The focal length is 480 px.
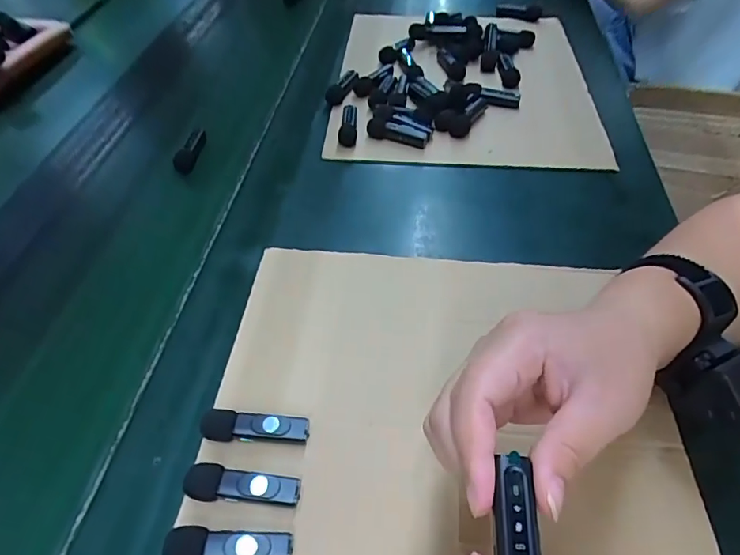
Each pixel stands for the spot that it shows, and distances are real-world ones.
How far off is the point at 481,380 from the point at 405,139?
349 millimetres

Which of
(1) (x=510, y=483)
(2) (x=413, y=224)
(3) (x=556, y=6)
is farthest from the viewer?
(3) (x=556, y=6)

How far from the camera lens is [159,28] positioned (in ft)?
3.92

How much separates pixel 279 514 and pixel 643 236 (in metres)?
0.38

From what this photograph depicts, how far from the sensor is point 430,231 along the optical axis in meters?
0.43

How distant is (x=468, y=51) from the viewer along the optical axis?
1.999 feet

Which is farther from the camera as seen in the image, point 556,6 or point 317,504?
point 556,6

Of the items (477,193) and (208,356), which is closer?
(208,356)

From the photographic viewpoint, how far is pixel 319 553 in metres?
0.26

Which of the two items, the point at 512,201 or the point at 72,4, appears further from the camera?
the point at 72,4

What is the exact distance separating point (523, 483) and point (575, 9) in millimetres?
841

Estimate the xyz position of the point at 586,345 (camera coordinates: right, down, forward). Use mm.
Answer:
(93, 29, 205)

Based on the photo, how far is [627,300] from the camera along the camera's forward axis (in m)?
0.26

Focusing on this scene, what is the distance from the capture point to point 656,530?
0.27m

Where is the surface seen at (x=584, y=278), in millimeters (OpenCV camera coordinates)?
(173, 1, 383)

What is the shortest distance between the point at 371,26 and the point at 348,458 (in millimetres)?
650

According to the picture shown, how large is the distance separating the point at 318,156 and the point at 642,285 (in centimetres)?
32.5

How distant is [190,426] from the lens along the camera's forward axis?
30.2 centimetres

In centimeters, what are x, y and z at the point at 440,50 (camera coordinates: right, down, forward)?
(9.2, -29.6, 62.0)

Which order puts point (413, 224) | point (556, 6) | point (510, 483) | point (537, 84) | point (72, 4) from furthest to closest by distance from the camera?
point (72, 4), point (556, 6), point (537, 84), point (413, 224), point (510, 483)

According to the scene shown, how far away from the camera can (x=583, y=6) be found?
2.644 ft

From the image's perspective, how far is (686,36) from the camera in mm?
705

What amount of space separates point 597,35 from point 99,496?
3.207 ft
